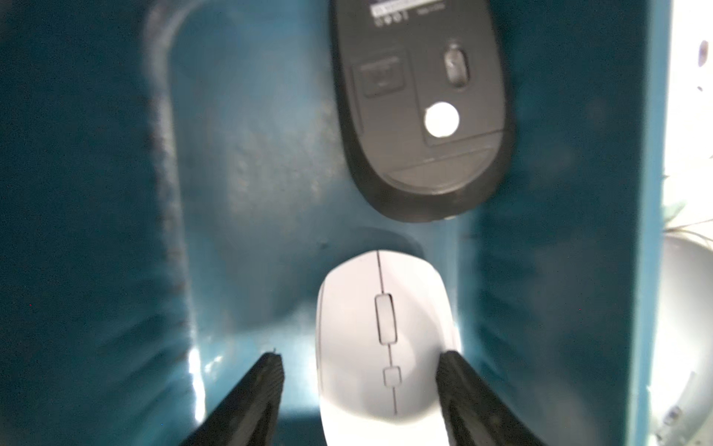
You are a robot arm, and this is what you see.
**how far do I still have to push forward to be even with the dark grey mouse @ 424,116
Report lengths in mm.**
23 mm.

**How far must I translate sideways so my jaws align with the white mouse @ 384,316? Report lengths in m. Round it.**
0.01 m right.

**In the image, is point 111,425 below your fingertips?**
Yep.

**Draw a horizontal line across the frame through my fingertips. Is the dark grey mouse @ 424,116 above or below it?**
Above.

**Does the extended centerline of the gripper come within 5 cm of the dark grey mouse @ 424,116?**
nope

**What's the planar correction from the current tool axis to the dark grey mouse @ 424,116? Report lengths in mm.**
22 mm right / 80 mm up.

